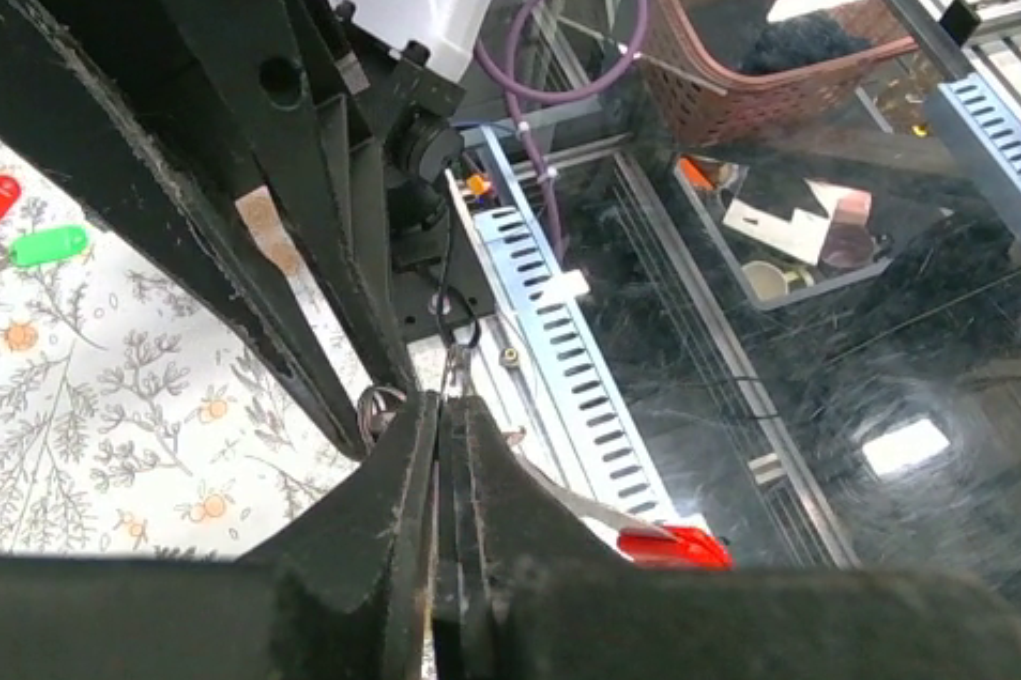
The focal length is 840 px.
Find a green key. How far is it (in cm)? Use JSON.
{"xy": [52, 244], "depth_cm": 53.6}
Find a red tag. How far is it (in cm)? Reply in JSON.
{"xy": [1, 191], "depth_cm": 55.1}
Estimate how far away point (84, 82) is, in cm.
14.3
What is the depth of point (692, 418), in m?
0.497
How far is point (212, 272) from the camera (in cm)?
16.7
